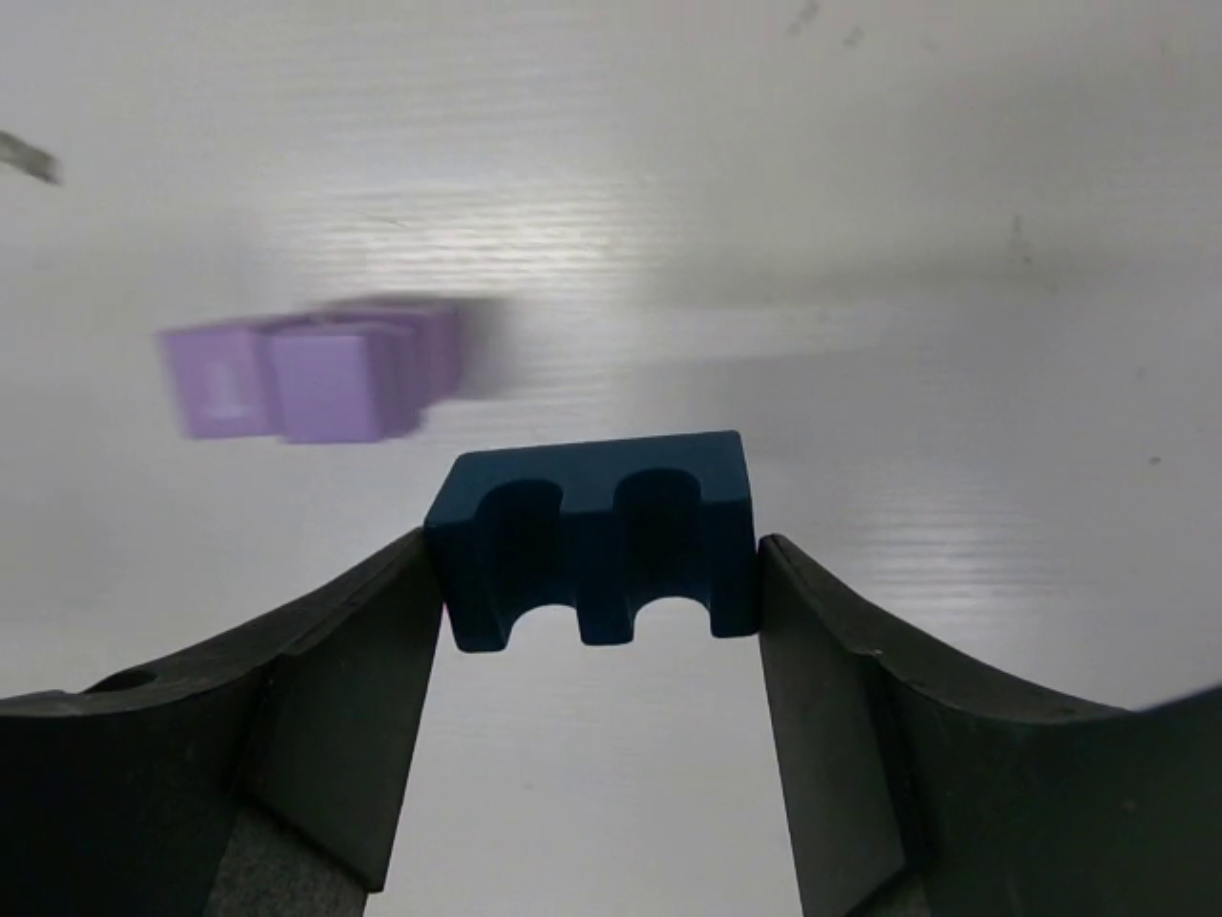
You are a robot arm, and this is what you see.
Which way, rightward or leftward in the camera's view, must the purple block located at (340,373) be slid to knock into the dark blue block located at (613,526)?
rightward
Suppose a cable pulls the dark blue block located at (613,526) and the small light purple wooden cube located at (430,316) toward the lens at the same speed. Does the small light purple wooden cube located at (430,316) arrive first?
no
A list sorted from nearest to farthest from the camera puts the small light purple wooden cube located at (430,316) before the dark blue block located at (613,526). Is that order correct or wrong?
wrong
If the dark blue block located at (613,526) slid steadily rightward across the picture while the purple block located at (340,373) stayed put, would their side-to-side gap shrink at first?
no
